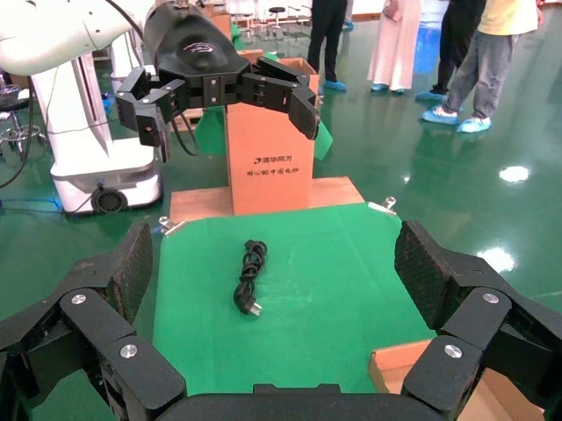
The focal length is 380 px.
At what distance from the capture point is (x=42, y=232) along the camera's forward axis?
217.0 cm

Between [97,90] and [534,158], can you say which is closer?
[97,90]

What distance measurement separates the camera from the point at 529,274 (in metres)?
1.897

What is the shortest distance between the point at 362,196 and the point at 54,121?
1.825m

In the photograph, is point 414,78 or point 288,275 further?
point 414,78

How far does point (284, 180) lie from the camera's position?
75.62 inches

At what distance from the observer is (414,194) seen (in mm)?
2512

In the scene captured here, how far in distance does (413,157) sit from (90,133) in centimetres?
222.3

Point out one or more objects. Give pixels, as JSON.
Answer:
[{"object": "bundled power cord", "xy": [250, 275]}]

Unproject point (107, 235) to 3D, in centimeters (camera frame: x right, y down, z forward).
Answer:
(-101.2, 14.6, 215.8)

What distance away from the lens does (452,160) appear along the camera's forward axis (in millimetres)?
2896

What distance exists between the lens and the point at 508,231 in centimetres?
218.6

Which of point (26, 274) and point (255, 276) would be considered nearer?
point (255, 276)

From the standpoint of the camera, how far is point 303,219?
0.988m

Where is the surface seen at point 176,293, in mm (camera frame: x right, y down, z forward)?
(-214, 169, 765)

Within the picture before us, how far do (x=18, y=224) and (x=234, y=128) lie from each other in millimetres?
1572

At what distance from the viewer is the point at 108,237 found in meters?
2.148

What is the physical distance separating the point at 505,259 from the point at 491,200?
57.2 cm
